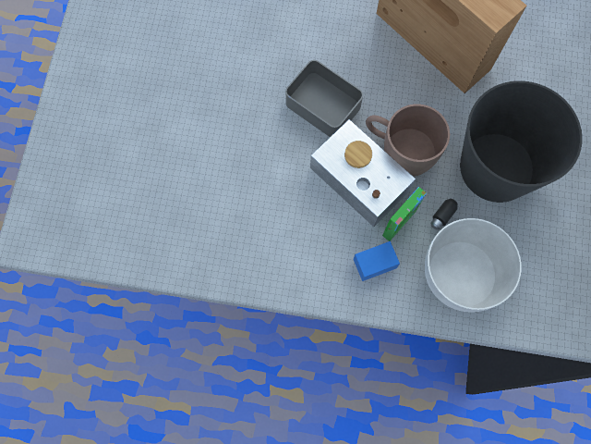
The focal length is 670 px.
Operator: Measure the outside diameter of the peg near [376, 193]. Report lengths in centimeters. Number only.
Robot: 1.2
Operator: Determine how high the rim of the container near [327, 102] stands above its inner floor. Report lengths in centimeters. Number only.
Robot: 4.1
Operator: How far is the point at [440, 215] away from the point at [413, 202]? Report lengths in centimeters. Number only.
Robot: 9.0
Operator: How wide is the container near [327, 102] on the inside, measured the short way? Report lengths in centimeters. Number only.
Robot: 8.0
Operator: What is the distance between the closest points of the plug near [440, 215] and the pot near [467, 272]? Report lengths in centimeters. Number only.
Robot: 1.9
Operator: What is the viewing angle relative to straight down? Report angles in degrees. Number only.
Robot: 16
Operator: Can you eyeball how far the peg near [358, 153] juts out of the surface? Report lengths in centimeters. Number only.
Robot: 0.8
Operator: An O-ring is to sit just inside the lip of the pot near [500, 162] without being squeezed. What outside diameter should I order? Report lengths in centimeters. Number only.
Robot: 16.3
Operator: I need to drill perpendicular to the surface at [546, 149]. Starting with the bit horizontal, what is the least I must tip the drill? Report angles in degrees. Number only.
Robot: 9
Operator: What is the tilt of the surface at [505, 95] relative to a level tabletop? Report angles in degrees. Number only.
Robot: 81
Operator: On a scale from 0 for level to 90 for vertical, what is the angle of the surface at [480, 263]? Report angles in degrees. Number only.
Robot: 0
